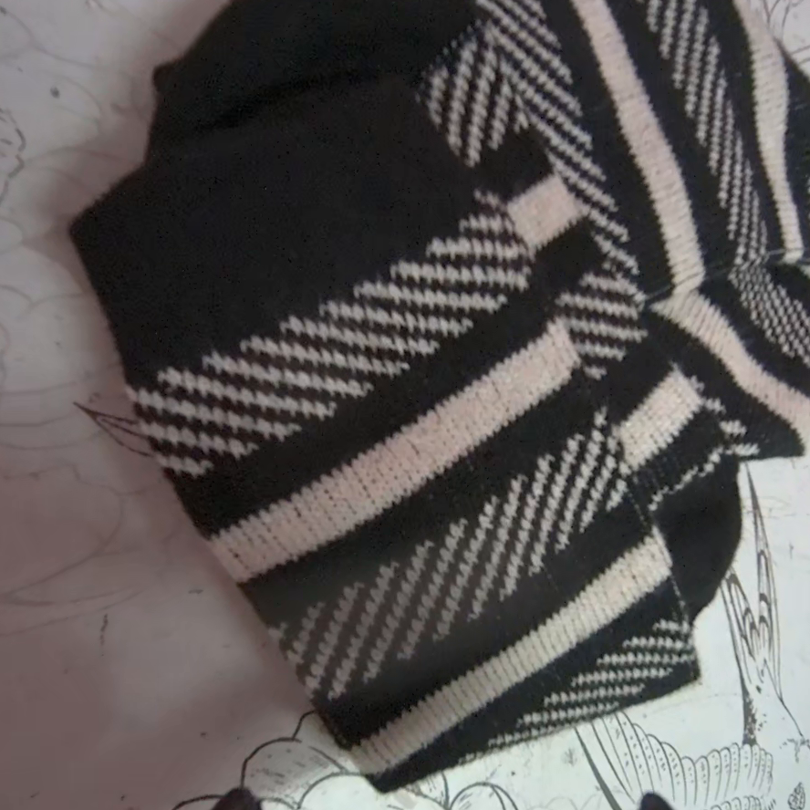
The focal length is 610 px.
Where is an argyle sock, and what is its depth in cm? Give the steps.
Location: (389, 447)
Edges: (157, 455), (546, 309)
Span in the image = sqrt((546 - 157)^2 + (455 - 309)^2) = 415 px
Real span ≈ 7.4 cm
Distance = focal length * real span / span in the image = 610 * 7.4 / 415 = 10.9 cm
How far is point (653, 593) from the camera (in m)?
0.130
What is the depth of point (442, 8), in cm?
11.9
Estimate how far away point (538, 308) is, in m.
0.119
